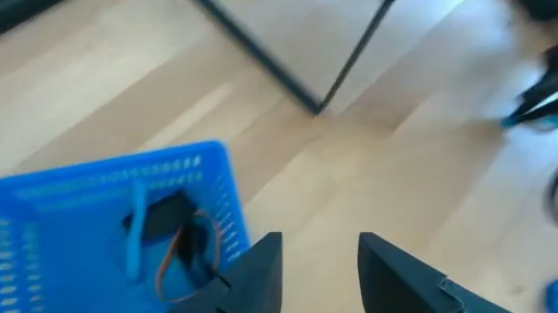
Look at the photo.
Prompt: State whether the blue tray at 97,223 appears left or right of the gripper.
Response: Left.

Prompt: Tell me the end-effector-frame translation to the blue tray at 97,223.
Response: Left 6.0 in, down 2.4 in, forward 5.6 in.

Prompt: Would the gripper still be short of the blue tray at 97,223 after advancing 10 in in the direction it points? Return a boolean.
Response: False

